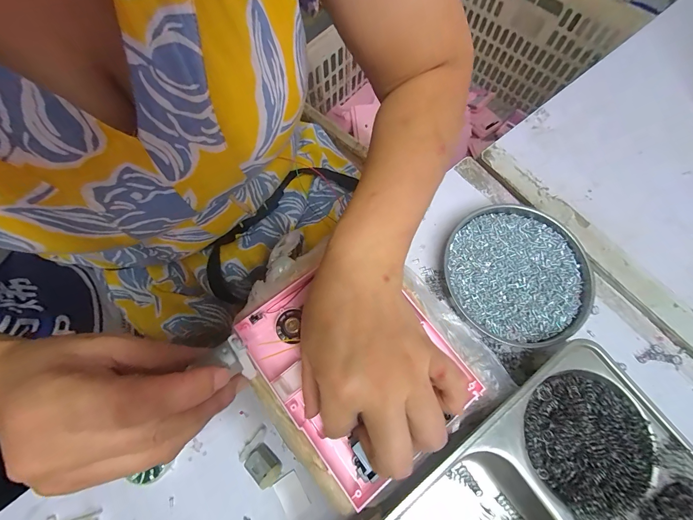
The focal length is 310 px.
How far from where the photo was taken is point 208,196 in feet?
0.761

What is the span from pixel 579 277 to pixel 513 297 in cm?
6.4

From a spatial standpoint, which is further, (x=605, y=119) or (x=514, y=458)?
(x=605, y=119)

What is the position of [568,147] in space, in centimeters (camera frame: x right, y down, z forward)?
(25.9, -13.1, 36.2)

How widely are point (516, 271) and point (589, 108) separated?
240mm

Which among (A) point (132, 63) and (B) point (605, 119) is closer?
(A) point (132, 63)

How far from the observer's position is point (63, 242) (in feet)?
0.625

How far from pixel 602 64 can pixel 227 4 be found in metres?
0.447

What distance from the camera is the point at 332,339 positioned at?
0.182m

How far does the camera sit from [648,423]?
0.775 feet

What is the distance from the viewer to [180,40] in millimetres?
158

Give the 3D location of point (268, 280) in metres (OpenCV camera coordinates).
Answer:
(-0.071, 0.019, 0.283)

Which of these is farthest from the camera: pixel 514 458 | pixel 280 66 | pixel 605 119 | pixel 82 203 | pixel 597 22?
pixel 597 22

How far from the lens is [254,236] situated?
353 mm

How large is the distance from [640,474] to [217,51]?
0.399 metres

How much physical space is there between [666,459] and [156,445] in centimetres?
34.4

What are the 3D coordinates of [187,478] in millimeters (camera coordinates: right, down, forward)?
(-132, 181, 258)

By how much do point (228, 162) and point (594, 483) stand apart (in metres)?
0.352

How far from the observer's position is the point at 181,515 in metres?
0.250

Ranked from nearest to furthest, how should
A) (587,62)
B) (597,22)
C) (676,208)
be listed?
(676,208), (597,22), (587,62)

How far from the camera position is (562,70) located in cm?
102.1

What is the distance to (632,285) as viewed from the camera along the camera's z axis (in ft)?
0.998
